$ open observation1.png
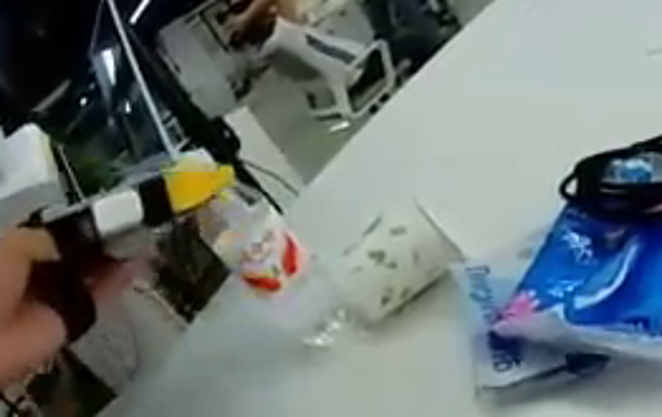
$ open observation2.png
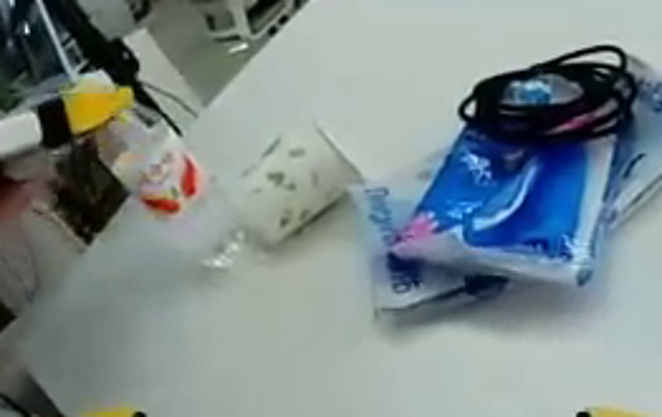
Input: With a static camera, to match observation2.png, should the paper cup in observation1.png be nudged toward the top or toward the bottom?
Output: toward the top
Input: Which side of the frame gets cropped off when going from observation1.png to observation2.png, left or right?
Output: left
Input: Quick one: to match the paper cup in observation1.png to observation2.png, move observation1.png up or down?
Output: up
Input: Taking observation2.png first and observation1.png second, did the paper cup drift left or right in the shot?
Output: right
